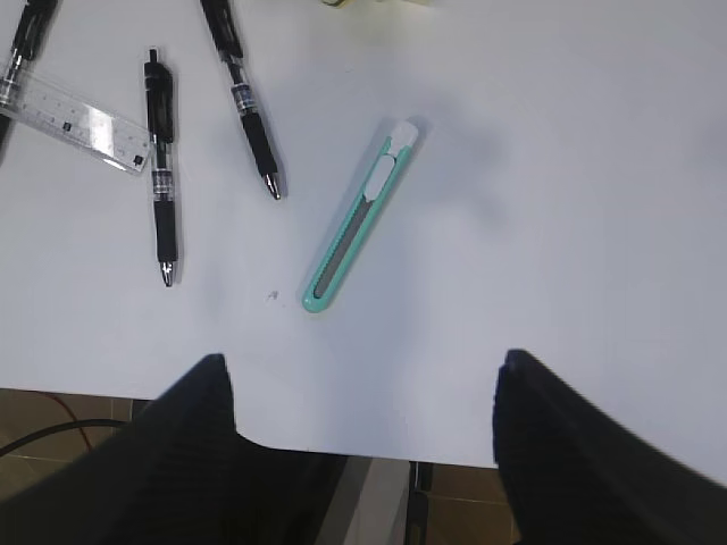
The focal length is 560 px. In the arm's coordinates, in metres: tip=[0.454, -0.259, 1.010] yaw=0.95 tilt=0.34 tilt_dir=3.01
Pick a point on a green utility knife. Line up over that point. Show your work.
Green utility knife: pixel (394, 153)
Going straight down, the gripper lands at: (412, 246)
Error right in the image ≈ -0.011 m
Error up in the image ≈ 0.055 m
Image right, in the arm's axes = (cos(yaw), sin(yaw)) = (cos(0.95), sin(0.95)) = (0.582, 0.813)
Image up, in the arm's axes = (-sin(yaw), cos(yaw)) = (-0.813, 0.582)
Move = error right × image right + error up × image up = -0.011 × (0.582, 0.813) + 0.055 × (-0.813, 0.582) = (-0.051, 0.023) m
New position = tip + move = (0.454, -0.259) + (-0.051, 0.023) = (0.403, -0.236) m
Distance to move = √((-0.051)² + 0.023²) = 0.056 m
Lined up to begin with (within 0.02 m)? 0.056 ≥ 0.02, so no
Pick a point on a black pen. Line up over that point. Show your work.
Black pen: pixel (28, 48)
Going straight down, the gripper lands at: (412, 246)
Error right in the image ≈ -0.247 m
Error up in the image ≈ 0.124 m
Image right, in the arm's axes = (cos(yaw), sin(yaw)) = (cos(0.95), sin(0.95)) = (0.582, 0.813)
Image up, in the arm's axes = (-sin(yaw), cos(yaw)) = (-0.813, 0.582)
Move = error right × image right + error up × image up = -0.247 × (0.582, 0.813) + 0.124 × (-0.813, 0.582) = (-0.245, -0.129) m
New position = tip + move = (0.454, -0.259) + (-0.245, -0.129) = (0.209, -0.388) m
Distance to move = √((-0.245)² + (-0.129)²) = 0.277 m
Lined up to begin with (within 0.02 m)? 0.277 ≥ 0.02, so no
